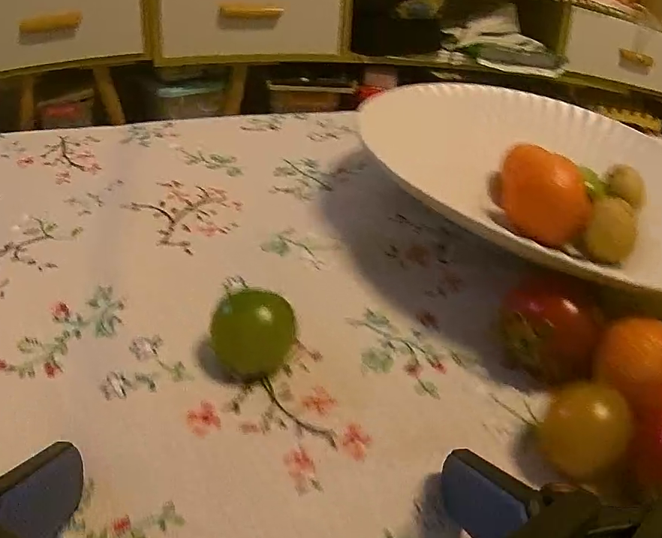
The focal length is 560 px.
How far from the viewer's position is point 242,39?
40.71 inches

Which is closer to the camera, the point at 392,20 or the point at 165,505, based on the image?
the point at 165,505

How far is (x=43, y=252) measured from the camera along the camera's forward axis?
0.703 feet

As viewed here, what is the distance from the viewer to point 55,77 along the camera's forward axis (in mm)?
1016

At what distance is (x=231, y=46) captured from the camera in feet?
3.404

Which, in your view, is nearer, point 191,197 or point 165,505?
point 165,505

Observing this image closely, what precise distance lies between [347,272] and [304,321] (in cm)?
3.4

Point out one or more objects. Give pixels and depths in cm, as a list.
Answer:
- lone small green fruit (251,330): 16.6 cm
- plate (428,140): 28.5 cm

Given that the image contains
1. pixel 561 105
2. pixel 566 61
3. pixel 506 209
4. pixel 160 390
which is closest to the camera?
pixel 160 390

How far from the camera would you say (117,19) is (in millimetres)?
947

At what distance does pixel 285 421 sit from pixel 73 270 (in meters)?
0.110

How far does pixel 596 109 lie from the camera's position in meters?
1.320

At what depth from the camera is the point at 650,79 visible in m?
1.254

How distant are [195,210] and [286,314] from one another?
0.324 ft

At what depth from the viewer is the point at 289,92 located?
3.736 ft

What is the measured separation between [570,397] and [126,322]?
147 millimetres

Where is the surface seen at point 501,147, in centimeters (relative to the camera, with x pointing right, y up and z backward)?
(9.9, 7.0, -30.7)

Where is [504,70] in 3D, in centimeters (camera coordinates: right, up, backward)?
(38.5, 43.6, -113.3)
